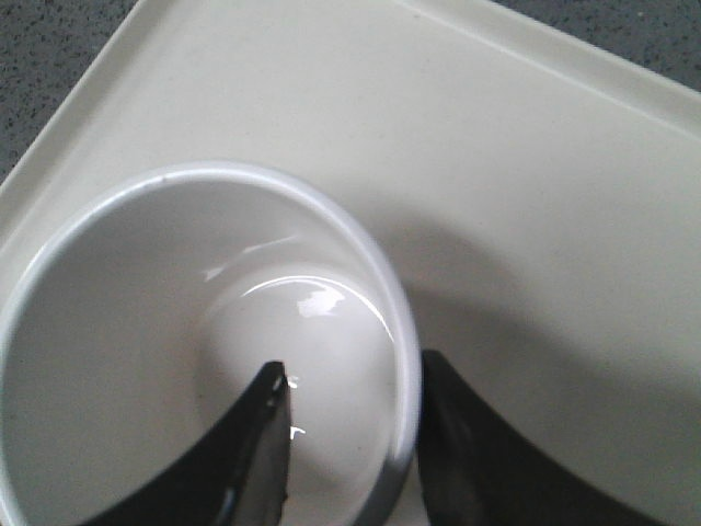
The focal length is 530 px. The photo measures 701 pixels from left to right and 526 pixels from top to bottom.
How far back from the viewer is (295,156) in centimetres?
20.7

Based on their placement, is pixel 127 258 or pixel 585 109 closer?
pixel 127 258

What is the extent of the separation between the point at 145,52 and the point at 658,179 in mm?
206

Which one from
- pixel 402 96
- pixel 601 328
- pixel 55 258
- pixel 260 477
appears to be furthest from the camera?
pixel 402 96

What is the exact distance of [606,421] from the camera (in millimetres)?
164

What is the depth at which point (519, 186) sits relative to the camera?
187 mm

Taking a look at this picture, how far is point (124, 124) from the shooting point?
0.226 meters

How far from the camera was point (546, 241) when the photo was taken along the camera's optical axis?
0.181 metres

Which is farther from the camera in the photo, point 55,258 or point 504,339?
point 504,339

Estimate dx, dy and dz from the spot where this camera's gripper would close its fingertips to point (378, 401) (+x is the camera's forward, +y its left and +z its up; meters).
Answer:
(0.059, -0.007, -0.017)

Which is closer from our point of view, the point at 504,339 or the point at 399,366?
the point at 399,366

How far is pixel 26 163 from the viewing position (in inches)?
8.54

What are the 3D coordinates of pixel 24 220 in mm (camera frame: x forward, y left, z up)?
(218, 133, 12)

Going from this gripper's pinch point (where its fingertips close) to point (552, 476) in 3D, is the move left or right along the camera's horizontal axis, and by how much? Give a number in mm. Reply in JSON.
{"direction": "right", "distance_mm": 25}

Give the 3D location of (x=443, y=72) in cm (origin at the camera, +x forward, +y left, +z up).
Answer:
(20.3, -3.3, 6.7)

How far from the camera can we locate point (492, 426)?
0.083m

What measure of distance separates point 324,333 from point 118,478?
0.242 ft

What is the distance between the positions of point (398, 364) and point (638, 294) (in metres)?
0.110

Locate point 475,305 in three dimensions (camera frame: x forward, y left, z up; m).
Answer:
(0.180, -0.041, -0.018)

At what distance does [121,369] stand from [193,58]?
14.3 centimetres

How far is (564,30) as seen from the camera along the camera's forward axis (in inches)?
7.80

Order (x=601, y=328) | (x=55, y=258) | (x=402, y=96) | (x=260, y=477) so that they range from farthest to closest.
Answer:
(x=402, y=96), (x=601, y=328), (x=55, y=258), (x=260, y=477)

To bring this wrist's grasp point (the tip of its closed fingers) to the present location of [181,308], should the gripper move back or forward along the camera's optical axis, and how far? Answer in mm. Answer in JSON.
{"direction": "forward", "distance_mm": 36}

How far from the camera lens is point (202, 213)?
0.124 meters

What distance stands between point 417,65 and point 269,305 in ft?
0.351

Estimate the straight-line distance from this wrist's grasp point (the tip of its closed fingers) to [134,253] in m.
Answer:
0.061

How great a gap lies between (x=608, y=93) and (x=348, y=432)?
0.479ft
